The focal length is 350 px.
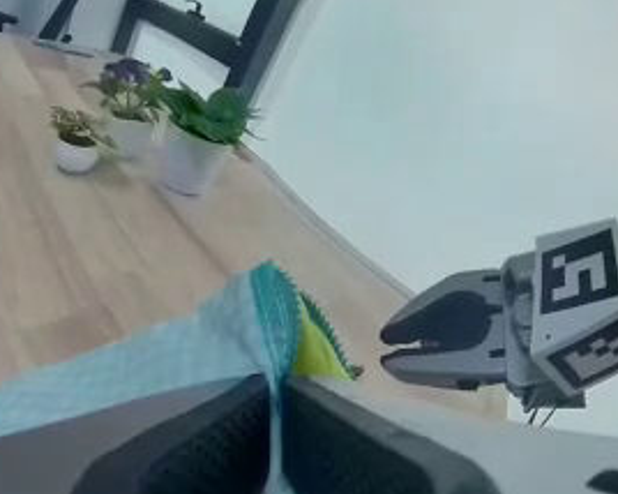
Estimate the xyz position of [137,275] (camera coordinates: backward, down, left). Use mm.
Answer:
(-322, 32, 171)

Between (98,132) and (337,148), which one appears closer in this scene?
(98,132)

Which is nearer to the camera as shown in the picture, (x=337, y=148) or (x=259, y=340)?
(x=259, y=340)

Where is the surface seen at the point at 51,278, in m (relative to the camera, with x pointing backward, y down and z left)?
(-0.263, 0.033, 0.228)

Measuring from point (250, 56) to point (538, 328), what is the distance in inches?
43.25

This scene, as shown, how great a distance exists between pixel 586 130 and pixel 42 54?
1.381m

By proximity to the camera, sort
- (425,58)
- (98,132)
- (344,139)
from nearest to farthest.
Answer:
(98,132)
(425,58)
(344,139)

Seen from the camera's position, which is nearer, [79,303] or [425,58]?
[79,303]

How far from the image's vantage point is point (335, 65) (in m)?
0.987

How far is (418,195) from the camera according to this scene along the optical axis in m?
0.948

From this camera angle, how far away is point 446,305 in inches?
11.62

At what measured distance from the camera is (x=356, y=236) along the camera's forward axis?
1074 millimetres

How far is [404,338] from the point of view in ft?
0.993

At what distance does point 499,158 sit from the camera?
2.681ft

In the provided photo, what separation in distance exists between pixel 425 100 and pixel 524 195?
356 mm

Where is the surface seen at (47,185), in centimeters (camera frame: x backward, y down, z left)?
(-34.3, -6.8, 31.2)

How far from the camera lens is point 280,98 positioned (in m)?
1.113

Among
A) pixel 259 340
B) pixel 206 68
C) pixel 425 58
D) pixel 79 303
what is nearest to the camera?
pixel 259 340

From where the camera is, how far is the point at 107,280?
0.976 feet

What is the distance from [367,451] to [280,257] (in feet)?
1.359

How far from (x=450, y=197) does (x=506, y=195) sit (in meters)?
0.142

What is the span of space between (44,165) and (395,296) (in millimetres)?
551

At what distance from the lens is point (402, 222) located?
988 mm
